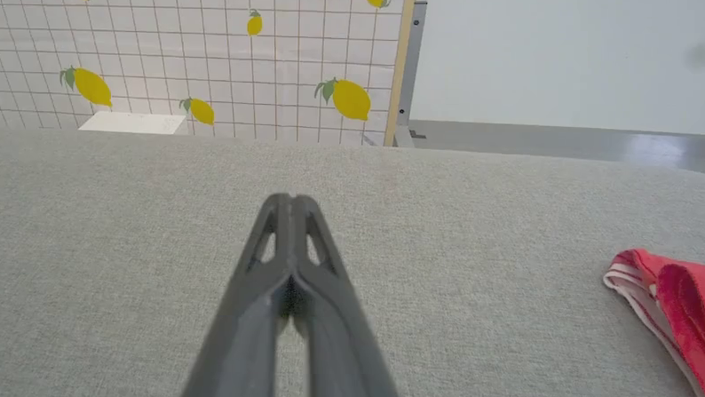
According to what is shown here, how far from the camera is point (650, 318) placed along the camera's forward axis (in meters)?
0.292

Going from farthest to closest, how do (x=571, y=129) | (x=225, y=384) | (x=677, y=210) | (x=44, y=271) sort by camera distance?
(x=571, y=129), (x=677, y=210), (x=44, y=271), (x=225, y=384)

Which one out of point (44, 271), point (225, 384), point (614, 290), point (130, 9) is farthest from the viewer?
point (130, 9)

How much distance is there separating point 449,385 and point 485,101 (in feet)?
3.255

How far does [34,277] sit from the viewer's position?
26.0cm

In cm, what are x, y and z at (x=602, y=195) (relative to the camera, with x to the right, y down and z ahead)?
(21.2, -0.3, 41.7)

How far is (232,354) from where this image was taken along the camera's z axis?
0.216ft

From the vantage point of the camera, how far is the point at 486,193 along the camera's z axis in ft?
1.305

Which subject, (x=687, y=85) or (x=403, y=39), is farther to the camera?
(x=687, y=85)

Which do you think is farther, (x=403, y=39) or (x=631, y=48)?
(x=631, y=48)

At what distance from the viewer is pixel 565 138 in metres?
1.203

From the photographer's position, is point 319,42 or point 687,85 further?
point 687,85

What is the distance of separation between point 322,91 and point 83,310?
0.749 m

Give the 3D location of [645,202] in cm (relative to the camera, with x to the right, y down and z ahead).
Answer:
(24.5, 0.2, 41.5)

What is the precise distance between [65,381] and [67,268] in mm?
85

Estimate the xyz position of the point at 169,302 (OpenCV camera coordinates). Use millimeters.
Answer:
(-111, 64, 259)

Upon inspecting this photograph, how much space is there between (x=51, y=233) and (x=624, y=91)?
1.221 meters

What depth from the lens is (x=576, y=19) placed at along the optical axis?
102.0 cm

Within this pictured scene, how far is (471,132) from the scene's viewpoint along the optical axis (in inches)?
46.87

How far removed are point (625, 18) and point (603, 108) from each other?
0.216 meters

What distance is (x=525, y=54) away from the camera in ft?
3.494

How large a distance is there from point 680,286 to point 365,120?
73.8cm

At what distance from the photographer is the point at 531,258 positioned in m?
0.330
